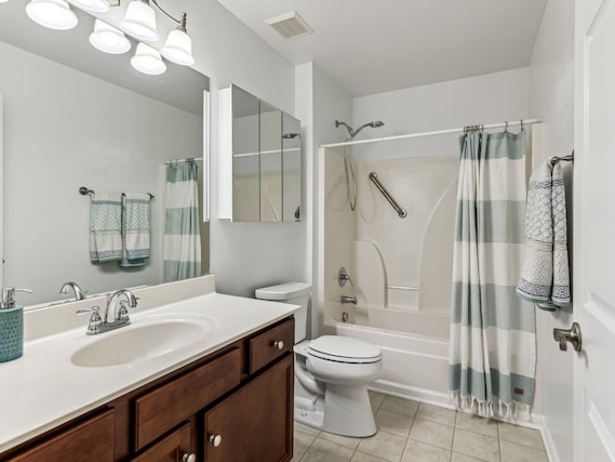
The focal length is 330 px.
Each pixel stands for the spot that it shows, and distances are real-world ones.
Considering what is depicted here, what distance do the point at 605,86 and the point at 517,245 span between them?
60.6 inches

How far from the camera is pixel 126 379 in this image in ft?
2.70

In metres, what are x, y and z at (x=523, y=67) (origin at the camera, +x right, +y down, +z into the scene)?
(1.71, -1.29, 2.60)

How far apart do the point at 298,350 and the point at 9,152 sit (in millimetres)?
1712

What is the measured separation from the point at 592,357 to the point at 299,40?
89.7 inches

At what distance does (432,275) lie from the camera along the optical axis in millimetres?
2993

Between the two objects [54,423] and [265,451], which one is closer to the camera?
[54,423]

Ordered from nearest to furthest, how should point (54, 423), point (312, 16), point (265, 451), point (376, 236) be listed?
point (54, 423), point (265, 451), point (312, 16), point (376, 236)

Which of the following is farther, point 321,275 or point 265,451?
point 321,275

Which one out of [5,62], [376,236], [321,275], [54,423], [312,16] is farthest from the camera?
[376,236]

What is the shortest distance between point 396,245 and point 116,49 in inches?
100

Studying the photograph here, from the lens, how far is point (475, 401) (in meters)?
2.07

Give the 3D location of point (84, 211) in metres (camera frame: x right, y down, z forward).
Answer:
(-0.82, -0.07, 1.25)

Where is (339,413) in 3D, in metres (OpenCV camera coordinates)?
(0.19, 1.06, 1.93)

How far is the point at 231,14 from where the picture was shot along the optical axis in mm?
1973

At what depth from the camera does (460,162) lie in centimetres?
218

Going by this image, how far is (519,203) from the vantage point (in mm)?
2024

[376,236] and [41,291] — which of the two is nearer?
[41,291]

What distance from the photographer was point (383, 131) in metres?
3.16

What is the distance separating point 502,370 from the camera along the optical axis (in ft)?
6.56

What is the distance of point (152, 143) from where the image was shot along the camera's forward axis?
4.94ft

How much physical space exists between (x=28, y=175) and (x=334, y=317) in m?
2.18

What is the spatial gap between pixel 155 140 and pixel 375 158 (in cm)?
219
